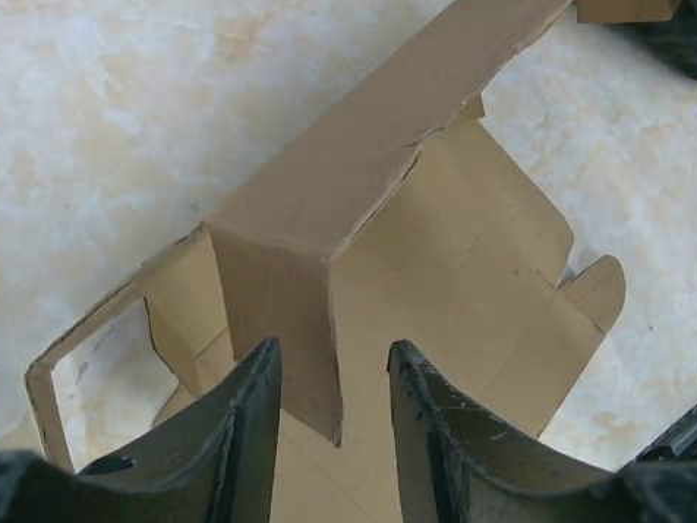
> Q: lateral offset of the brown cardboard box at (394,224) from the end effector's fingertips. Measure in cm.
4.1 centimeters to the right
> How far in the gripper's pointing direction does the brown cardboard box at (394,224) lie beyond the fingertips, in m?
about 0.242 meters
